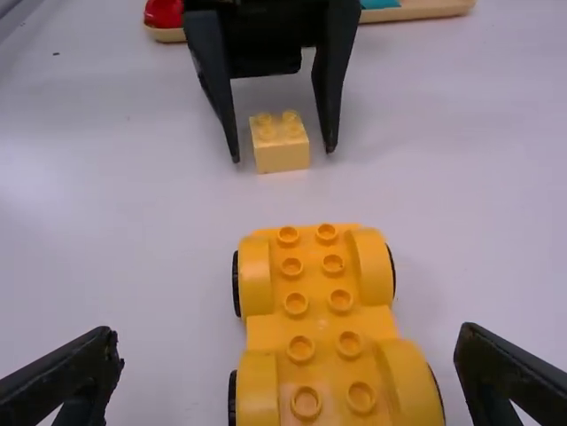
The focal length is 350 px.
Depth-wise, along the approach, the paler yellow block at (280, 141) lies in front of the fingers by 5 in.
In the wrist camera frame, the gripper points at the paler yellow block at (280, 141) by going up.
